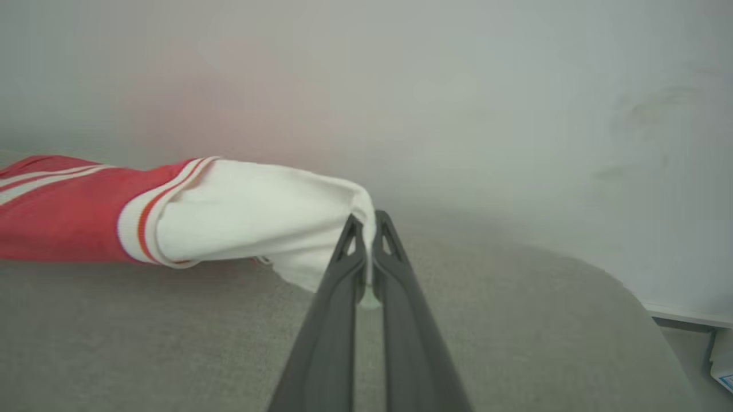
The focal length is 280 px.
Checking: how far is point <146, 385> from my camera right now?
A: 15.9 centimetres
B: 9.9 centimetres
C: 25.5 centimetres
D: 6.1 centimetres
A
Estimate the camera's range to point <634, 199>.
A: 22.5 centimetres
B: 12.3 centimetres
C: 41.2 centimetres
C
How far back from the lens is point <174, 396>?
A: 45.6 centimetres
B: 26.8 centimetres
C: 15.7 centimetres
C
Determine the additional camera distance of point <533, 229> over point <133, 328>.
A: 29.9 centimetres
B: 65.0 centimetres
A
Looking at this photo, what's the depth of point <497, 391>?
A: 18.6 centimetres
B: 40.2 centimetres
A
